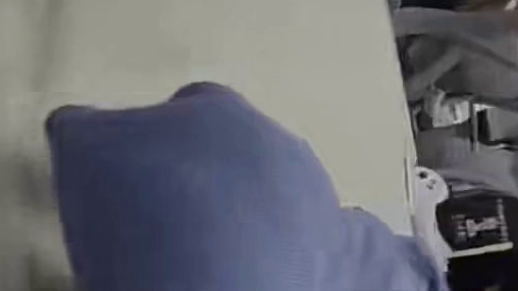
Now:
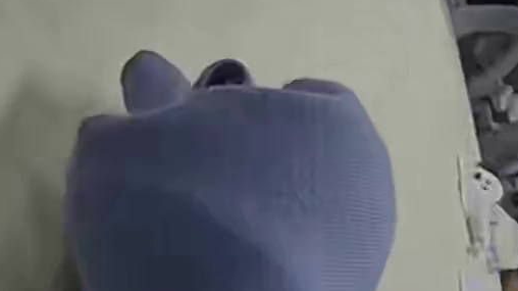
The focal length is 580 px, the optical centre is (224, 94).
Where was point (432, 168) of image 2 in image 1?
[379, 171]
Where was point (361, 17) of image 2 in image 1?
out of view
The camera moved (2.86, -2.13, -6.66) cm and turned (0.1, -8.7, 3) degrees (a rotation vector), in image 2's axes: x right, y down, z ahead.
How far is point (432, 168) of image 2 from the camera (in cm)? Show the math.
In image 1: (379, 171)
Lens distortion: too large to triangulate
Depth by eye ≈ 67.1 cm
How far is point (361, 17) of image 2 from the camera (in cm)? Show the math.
In image 1: out of view, so can't triangulate
Depth by eye ≈ 56.6 cm
